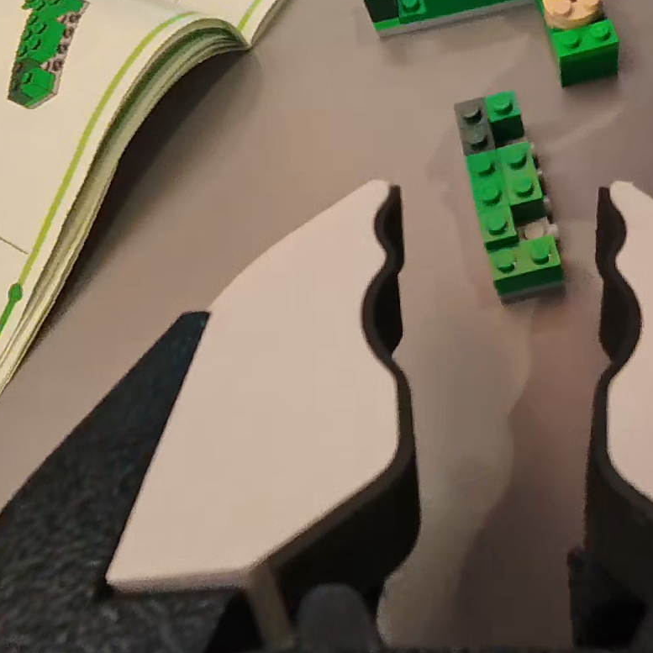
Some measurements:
[INFO] distance camera to pixel (566, 35): 157 millimetres
[INFO] distance camera to pixel (575, 517): 139 millimetres
[INFO] distance camera to pixel (109, 402): 90 millimetres
[INFO] distance camera to pixel (494, 638): 140 millimetres
[INFO] distance camera to pixel (392, 199): 117 millimetres
[INFO] distance camera to pixel (308, 58): 204 millimetres
[INFO] estimated depth of pixel (54, 378): 199 millimetres
